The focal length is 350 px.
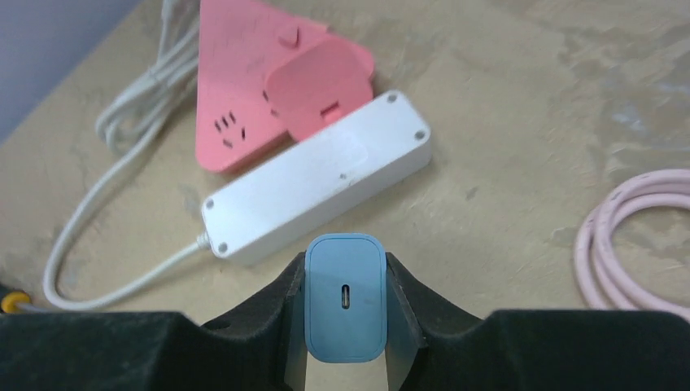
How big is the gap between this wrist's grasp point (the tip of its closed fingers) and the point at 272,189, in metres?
0.104

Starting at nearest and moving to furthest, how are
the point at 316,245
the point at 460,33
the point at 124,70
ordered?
the point at 316,245, the point at 460,33, the point at 124,70

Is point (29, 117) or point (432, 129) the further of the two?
point (29, 117)

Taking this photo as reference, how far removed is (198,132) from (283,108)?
71mm

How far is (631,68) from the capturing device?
0.766 ft

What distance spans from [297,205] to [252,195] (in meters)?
0.034

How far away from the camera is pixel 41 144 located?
0.377m

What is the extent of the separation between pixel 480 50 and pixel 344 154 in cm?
14.2

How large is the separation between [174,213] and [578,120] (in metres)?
0.306

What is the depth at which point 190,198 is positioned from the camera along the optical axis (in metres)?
0.290

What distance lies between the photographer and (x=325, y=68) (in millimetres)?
234

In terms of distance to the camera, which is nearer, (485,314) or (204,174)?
(485,314)

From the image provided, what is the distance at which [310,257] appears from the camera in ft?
0.393

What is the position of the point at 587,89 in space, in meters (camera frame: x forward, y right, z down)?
(0.236, 0.160, -0.075)

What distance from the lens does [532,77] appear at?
9.88 inches

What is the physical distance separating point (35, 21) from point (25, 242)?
0.840 ft

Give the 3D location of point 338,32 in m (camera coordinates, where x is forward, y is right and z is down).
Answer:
(0.322, -0.012, -0.153)

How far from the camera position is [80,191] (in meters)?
0.329

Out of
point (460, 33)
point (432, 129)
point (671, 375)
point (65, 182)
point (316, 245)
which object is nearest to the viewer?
point (671, 375)

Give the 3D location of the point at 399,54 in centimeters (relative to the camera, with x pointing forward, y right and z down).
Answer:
(29.2, 4.0, -12.1)

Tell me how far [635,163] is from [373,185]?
0.517 ft

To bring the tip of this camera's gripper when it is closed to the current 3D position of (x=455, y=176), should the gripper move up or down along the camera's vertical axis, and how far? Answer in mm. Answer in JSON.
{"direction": "up", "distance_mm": 42}

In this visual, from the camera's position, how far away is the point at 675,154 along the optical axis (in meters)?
0.206

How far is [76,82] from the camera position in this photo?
16.00 inches

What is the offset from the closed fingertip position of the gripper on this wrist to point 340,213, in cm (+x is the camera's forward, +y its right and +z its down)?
(9.5, -0.6, -1.8)

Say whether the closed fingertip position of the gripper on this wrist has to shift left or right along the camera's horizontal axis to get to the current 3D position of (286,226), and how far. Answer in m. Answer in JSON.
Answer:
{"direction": "left", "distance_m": 0.040}

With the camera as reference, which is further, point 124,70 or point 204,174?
point 124,70
